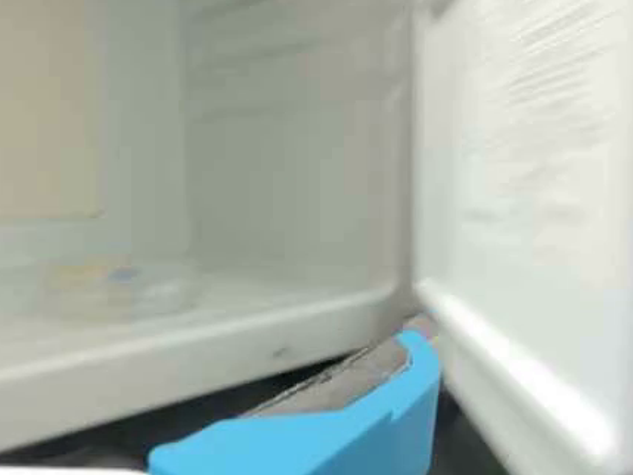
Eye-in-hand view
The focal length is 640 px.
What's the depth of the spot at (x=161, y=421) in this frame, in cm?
35.8 centimetres.
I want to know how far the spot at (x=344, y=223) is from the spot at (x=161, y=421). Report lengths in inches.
8.0 inches.
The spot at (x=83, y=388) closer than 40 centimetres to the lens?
Yes.
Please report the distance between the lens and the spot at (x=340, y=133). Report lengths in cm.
49.0 centimetres.
